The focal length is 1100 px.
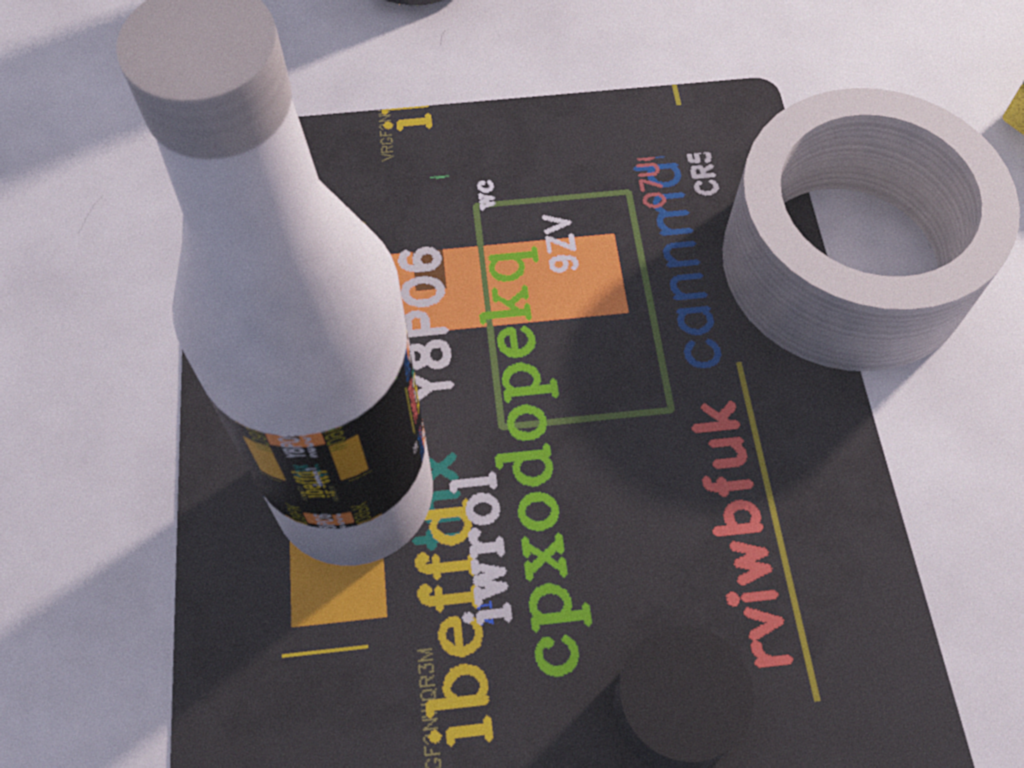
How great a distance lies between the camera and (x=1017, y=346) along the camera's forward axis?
1.453ft

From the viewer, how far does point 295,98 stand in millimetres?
501

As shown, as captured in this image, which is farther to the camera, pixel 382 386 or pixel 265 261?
pixel 382 386

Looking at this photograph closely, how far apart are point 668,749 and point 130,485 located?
22.0 centimetres

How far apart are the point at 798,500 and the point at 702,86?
20.3 cm

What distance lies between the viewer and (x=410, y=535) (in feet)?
1.32

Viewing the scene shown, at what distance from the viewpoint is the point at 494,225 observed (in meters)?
0.47

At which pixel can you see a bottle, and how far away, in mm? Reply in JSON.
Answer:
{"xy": [280, 286], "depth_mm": 254}

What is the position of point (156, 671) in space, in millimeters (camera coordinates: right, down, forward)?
(-124, 101, 384)

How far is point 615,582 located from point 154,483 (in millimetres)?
177

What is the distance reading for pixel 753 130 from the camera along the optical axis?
492 mm

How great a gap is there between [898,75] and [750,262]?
6.03 inches

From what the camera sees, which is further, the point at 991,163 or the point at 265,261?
the point at 991,163

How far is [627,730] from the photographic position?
35.6 centimetres

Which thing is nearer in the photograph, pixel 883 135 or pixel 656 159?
pixel 883 135

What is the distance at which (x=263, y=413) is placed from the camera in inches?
11.27

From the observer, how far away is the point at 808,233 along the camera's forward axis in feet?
1.53

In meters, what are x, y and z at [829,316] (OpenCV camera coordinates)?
(0.118, -0.025, 0.408)
